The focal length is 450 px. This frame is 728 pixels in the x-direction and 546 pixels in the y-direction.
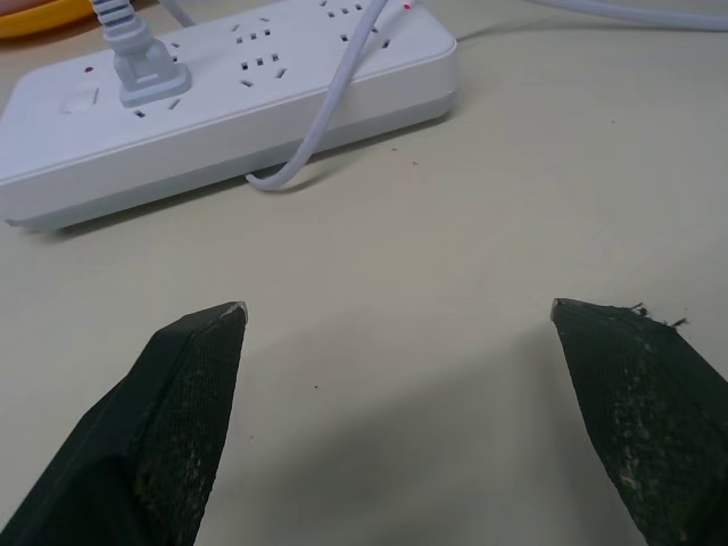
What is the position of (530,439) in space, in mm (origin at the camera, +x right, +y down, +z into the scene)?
(37, 37, 99)

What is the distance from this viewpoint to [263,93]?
174 millimetres

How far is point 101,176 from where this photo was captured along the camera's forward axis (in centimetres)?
17.2

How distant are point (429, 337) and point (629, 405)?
0.06m

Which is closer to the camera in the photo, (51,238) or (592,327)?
(592,327)

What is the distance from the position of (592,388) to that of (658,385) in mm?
18

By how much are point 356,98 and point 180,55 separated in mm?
90

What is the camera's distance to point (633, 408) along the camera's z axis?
72 millimetres

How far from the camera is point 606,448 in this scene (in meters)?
0.08

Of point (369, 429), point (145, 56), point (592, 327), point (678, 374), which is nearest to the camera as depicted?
point (678, 374)

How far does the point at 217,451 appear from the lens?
0.269ft

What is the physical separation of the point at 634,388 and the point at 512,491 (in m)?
0.04

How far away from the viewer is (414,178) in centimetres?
17.9

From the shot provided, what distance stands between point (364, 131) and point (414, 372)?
4.47 inches

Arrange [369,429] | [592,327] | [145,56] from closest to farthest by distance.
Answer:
[592,327] < [369,429] < [145,56]

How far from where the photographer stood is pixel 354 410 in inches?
4.42

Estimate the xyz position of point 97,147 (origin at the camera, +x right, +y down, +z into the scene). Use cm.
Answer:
(-10.1, -4.9, 16.8)

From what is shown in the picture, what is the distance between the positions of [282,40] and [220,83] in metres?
0.04

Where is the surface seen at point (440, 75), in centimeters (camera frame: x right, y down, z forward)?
(3.1, -8.1, 18.2)

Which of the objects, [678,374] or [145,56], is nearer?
[678,374]

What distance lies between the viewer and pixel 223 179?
18.9 centimetres

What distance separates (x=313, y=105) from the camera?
0.576ft

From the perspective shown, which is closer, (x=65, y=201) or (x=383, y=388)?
(x=383, y=388)
